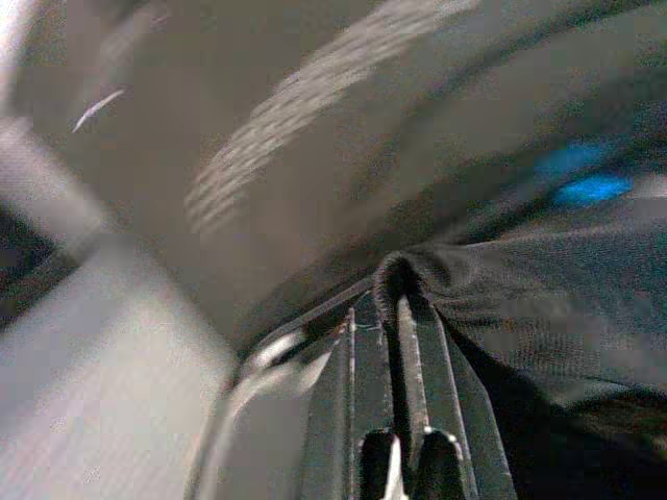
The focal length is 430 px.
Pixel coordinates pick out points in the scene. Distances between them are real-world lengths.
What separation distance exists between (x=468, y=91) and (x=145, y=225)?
22.5 cm

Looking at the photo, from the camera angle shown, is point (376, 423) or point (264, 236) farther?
point (264, 236)

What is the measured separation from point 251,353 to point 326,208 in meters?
0.15

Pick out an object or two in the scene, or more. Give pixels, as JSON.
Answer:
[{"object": "limp black fabric garment", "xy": [521, 302]}]

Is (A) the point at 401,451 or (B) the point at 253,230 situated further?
(B) the point at 253,230

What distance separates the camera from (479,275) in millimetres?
105

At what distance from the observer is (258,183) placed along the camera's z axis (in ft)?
0.88

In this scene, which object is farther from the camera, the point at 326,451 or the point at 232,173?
the point at 232,173

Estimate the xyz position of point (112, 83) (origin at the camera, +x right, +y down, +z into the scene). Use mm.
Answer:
(-130, -95, 245)

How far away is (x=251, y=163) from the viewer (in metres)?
0.26

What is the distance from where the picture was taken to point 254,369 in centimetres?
34.4

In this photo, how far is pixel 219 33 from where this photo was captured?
22.8 centimetres

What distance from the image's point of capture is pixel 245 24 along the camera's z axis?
0.23 m

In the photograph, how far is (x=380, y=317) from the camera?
0.09m

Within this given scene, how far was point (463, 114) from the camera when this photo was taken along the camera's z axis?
0.807ft

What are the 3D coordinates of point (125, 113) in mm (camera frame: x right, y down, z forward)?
(-126, -81, 253)

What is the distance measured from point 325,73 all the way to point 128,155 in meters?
0.13

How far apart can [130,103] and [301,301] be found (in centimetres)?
17.2
